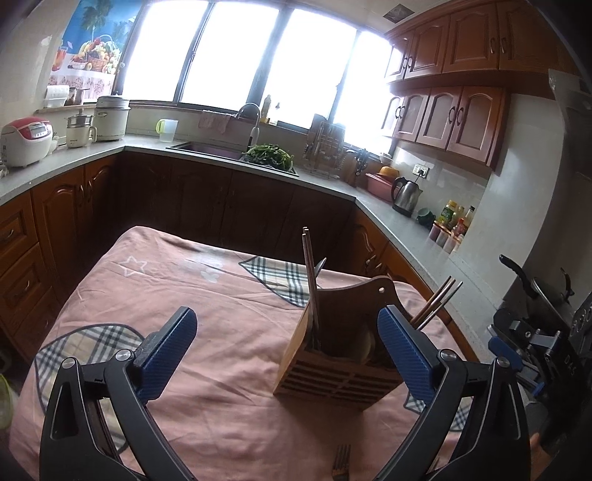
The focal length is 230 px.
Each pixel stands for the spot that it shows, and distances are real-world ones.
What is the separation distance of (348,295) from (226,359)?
18.8cm

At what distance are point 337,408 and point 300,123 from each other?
1910 mm

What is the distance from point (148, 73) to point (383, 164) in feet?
7.48

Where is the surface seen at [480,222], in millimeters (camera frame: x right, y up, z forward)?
(829, 84, 701)

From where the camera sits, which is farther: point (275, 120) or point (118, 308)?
point (275, 120)

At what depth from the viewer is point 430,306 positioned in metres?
0.23

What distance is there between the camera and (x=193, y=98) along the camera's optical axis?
1.55 meters

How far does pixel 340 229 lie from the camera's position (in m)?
1.35

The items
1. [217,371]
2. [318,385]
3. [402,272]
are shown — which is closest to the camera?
[318,385]

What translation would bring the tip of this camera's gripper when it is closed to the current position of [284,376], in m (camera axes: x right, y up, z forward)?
(0.000, -0.119, 0.102)

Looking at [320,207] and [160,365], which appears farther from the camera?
[320,207]

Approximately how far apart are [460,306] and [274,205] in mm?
1040

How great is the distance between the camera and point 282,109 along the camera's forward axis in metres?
1.66

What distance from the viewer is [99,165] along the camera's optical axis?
84.3cm

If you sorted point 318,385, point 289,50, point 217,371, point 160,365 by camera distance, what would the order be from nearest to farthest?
1. point 160,365
2. point 318,385
3. point 217,371
4. point 289,50

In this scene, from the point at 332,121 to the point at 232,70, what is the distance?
0.97 metres

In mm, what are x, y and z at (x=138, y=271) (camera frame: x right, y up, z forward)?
(-272, -54, 362)

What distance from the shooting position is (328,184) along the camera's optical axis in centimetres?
133.5

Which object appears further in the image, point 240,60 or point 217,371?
point 240,60

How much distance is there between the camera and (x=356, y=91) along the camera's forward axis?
161.0 centimetres

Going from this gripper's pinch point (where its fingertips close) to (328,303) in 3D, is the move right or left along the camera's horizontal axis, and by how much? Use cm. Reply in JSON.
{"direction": "right", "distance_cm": 4.9}

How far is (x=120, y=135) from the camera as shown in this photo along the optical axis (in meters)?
1.09

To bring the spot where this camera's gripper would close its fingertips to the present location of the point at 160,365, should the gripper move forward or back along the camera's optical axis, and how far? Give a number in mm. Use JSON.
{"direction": "back", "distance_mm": 61}

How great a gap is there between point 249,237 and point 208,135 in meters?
0.87

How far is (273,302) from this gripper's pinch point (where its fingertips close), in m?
0.29

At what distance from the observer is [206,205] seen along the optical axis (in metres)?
1.25

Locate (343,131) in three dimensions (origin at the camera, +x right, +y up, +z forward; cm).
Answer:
(42.3, 79.8, 146.4)
